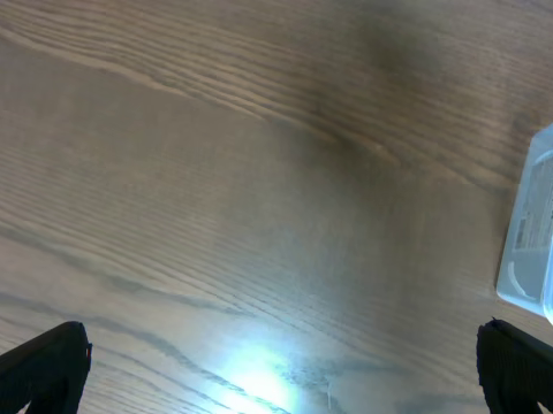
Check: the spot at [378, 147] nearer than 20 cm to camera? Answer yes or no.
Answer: No.
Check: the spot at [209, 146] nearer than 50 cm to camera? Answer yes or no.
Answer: Yes.
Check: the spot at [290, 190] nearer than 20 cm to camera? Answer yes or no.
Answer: No.
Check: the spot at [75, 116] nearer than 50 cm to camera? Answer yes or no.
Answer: Yes.
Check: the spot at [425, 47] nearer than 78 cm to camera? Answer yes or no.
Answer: Yes.
